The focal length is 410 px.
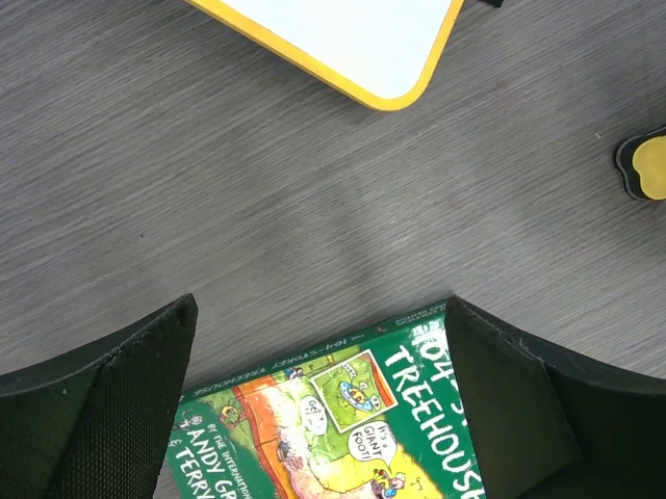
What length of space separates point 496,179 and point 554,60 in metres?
0.078

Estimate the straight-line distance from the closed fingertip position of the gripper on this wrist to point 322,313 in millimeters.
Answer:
107

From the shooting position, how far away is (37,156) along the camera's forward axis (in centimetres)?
23.9

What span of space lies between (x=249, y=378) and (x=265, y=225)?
9.1 cm

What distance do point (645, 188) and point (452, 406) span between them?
0.559 feet

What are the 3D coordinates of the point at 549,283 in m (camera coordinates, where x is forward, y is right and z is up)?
(0.256, 0.136, -0.020)

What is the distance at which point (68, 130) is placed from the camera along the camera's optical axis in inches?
9.38

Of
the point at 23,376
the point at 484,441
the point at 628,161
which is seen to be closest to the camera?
the point at 23,376

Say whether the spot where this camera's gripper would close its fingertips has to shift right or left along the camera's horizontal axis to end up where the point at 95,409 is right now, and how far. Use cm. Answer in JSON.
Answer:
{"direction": "left", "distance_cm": 4.5}

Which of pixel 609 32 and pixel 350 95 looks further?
pixel 609 32

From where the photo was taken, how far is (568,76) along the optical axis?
0.244 meters

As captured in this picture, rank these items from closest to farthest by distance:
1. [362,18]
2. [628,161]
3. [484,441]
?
[484,441]
[362,18]
[628,161]

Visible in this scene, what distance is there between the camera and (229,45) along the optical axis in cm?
23.6

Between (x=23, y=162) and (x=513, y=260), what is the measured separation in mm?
302

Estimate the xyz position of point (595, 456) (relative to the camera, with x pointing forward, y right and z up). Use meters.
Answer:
(0.069, 0.044, -0.035)

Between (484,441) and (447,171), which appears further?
(447,171)

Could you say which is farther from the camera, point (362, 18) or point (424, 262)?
point (424, 262)

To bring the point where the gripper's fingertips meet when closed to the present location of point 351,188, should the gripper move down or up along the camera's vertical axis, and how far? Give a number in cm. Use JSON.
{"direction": "up", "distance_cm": 5.6}

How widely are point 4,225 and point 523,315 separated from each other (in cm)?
32.4

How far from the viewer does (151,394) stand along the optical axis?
109mm

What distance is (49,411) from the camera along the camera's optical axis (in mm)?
68

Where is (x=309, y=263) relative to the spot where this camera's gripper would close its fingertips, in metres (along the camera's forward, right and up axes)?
(0.101, -0.012, 0.011)

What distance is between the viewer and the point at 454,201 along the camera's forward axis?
0.818 feet

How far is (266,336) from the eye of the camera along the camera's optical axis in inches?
10.02

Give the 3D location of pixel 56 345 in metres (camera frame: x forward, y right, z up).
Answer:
(0.251, -0.172, -0.058)

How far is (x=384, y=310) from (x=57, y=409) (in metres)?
0.201

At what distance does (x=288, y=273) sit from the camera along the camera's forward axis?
0.251 metres
